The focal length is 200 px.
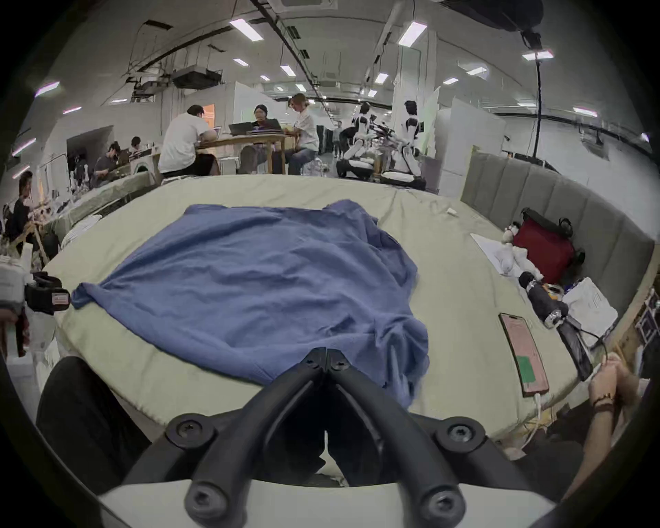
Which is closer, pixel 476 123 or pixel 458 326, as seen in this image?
pixel 458 326

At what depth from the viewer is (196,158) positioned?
148.0 centimetres

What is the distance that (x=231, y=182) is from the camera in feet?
2.88

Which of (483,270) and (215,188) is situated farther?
(215,188)

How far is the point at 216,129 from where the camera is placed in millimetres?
1689

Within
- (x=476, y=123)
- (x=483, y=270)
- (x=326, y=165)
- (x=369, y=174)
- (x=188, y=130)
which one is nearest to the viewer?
(x=483, y=270)

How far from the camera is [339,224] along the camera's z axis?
0.44 meters

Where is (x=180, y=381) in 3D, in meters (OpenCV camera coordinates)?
(-0.165, 0.129, 0.148)

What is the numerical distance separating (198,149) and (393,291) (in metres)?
2.24

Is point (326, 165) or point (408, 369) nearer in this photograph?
point (408, 369)

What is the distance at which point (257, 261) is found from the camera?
32.4cm

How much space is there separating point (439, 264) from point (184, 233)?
0.58 meters

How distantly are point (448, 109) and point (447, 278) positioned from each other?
3.39 m

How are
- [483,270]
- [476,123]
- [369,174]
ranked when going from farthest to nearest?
1. [369,174]
2. [476,123]
3. [483,270]

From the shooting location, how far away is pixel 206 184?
862 millimetres

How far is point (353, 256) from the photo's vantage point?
1.100 ft

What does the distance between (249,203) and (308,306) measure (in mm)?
482

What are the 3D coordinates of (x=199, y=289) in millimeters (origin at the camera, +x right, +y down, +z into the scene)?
(-199, 39, 255)

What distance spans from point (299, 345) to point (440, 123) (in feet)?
12.54

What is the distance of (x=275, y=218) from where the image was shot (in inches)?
18.07

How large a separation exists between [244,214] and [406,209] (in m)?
0.55

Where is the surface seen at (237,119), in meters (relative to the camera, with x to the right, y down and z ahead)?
(-3.150, -4.947, 4.996)

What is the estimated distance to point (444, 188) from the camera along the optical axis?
2.60 metres
